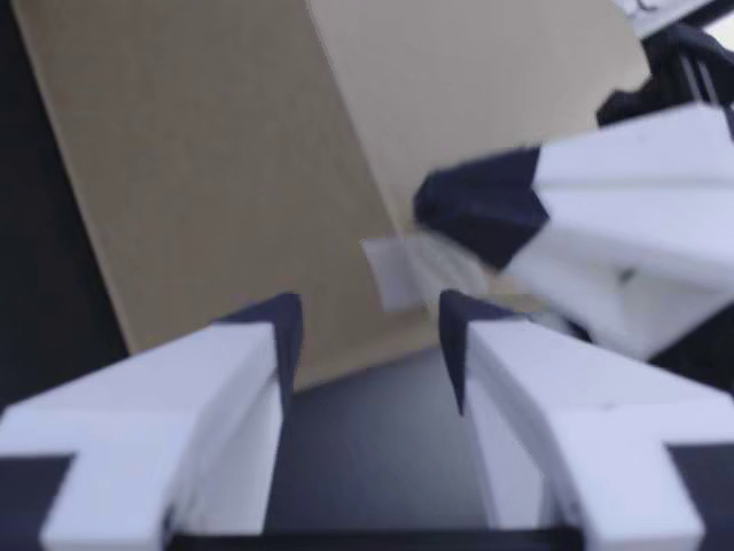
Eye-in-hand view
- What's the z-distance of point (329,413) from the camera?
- around 312 mm
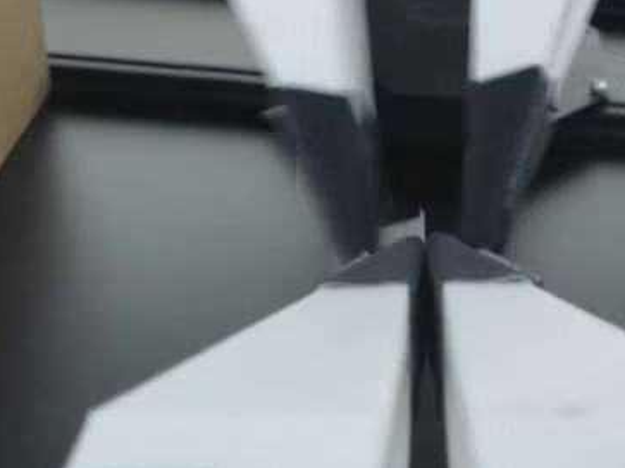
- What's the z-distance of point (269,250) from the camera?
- around 538 mm
